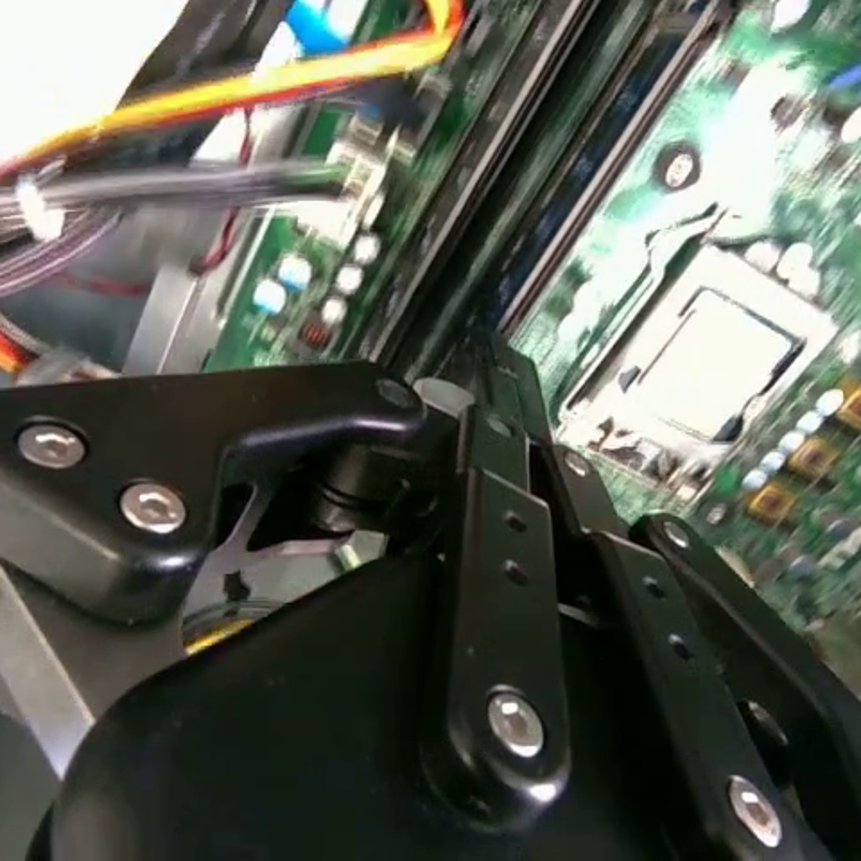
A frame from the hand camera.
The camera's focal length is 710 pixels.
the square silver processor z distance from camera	7 inches
